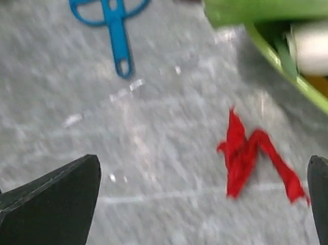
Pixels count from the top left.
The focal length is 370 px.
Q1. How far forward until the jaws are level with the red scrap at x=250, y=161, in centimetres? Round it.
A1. Estimated 13 centimetres.

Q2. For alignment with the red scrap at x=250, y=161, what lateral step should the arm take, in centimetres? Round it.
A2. It comes to 4 centimetres right.

